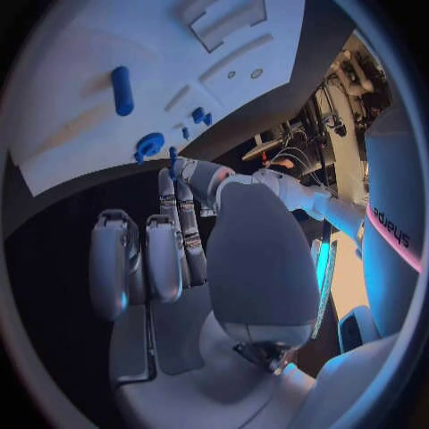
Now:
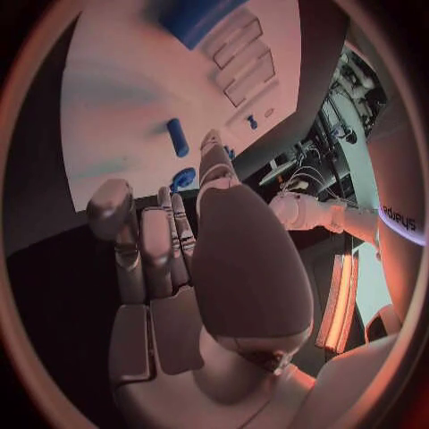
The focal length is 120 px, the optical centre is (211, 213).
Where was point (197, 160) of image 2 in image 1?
[165, 124]
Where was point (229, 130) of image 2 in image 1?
[204, 88]
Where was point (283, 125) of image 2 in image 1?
[273, 96]
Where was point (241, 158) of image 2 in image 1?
[222, 127]
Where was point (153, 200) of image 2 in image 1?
[118, 172]
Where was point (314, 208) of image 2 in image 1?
[296, 191]
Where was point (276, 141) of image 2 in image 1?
[263, 114]
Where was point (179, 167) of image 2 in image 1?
[142, 132]
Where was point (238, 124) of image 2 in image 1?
[215, 81]
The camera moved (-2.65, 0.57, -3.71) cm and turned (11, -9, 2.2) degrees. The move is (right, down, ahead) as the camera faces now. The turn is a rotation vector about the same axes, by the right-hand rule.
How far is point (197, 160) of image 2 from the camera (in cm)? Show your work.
Match in image 1: (165, 124)
Lens distortion: too large to triangulate
Depth by eye ≈ 26.2 cm
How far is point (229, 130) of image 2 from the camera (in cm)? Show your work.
Match in image 1: (204, 88)
Lens distortion: too large to triangulate
Depth by eye ≈ 21.0 cm
